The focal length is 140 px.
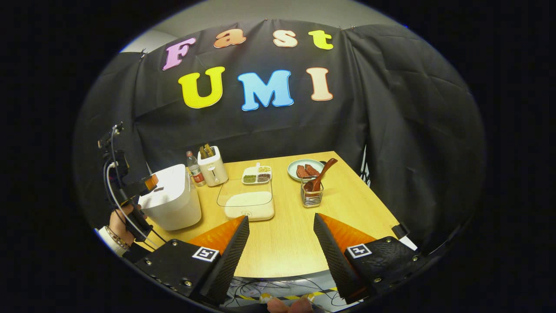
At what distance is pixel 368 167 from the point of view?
910 mm

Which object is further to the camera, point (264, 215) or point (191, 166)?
point (191, 166)

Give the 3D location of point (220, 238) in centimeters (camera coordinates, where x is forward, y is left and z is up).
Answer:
(8.9, 4.7, -7.2)

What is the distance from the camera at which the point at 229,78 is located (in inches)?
27.32

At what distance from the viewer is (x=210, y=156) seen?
0.644 m

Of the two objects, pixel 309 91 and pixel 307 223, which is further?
pixel 309 91

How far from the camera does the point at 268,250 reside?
0.339m

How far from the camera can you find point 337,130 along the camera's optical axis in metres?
0.938

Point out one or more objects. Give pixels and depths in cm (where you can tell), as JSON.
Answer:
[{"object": "rice container", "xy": [247, 204]}, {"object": "rice cooker", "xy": [172, 198], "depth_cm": 32.1}, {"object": "chopstick holder", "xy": [312, 197], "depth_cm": 48.4}, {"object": "wooden spoon", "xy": [322, 173], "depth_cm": 48.0}]

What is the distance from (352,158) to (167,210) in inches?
44.99

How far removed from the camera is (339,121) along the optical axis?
91.0 centimetres

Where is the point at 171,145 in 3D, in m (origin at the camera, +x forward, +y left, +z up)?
(0.775, 0.767, 0.113)

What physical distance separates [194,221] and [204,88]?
83.3cm

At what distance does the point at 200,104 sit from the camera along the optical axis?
717 mm

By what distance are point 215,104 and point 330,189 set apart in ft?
2.787

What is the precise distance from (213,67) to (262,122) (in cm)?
56.1

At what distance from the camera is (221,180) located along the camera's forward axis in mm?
668

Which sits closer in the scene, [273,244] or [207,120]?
[273,244]
